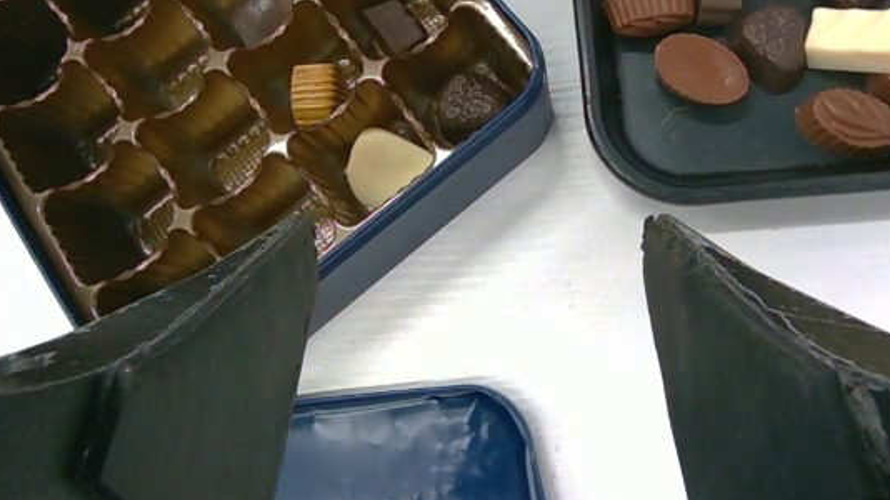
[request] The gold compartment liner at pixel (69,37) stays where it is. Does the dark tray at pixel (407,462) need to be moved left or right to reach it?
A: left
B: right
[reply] A
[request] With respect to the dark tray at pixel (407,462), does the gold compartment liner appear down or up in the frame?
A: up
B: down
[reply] A
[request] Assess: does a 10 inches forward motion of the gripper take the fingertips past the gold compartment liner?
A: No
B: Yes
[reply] B
